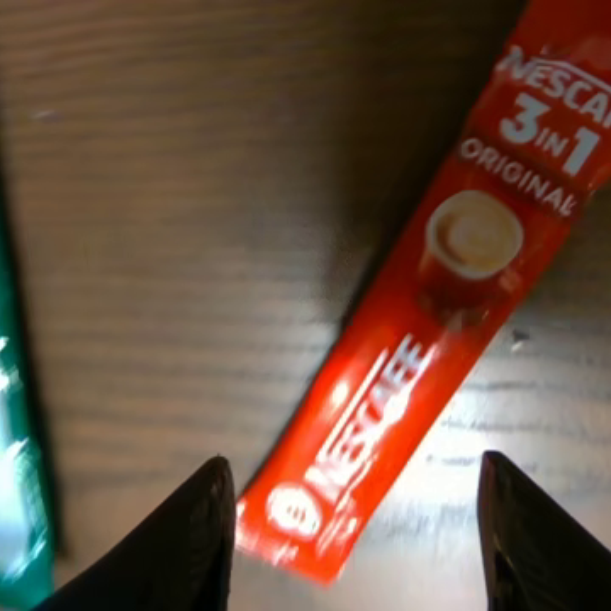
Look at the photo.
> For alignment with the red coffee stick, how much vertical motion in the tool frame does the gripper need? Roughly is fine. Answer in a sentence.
Measured in the wrist cam image, the red coffee stick's vertical distance from the end effector's aim line is 7 cm up.
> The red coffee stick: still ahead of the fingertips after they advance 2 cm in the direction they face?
yes
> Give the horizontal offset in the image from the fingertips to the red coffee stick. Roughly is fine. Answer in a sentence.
To line the gripper up with the red coffee stick, it needs to move 5 cm to the right.
